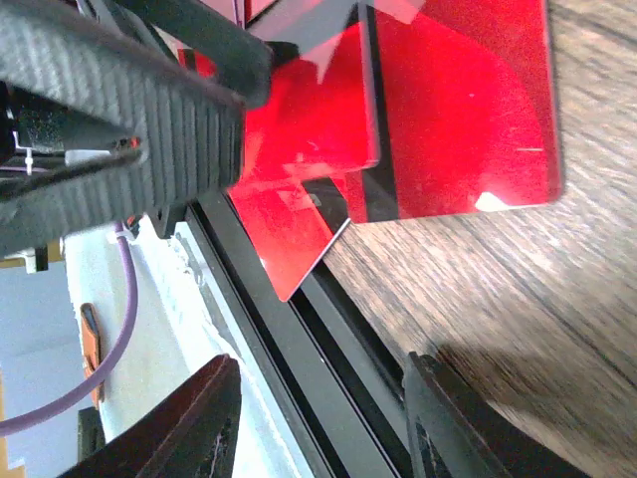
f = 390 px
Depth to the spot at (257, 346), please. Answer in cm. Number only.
15.9
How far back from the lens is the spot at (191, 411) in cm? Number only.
6.7
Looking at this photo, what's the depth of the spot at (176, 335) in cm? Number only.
23.4
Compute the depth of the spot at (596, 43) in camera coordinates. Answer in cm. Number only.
6.3
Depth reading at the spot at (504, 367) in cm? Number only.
8.0
